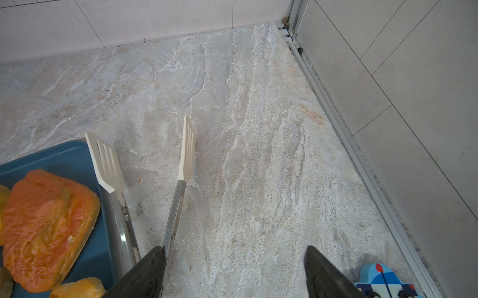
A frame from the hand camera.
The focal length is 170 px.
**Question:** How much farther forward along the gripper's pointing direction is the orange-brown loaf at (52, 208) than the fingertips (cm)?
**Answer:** 9.2 cm forward.

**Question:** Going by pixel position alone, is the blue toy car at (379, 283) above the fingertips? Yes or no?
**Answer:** No.

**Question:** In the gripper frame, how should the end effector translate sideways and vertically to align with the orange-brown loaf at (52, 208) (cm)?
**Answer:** Move the gripper 20.5 cm to the left and 4.6 cm down.

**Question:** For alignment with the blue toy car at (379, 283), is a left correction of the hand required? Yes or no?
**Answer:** no

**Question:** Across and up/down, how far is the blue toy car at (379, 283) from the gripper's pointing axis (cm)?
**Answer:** The sideways and vertical offset from the gripper's axis to the blue toy car at (379, 283) is 17.9 cm to the right and 12.4 cm down.

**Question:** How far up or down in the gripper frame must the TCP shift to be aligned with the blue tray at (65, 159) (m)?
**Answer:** The gripper's vertical error to the blue tray at (65, 159), expressed in its own frame, is 0.030 m down.

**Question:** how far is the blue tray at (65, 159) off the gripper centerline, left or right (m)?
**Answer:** Estimate: 0.259 m to the left.

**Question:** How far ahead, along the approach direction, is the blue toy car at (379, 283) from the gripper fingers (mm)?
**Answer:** Around 53 mm to go.

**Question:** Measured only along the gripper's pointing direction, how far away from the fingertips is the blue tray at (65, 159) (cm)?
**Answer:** About 18.1 cm, forward only.

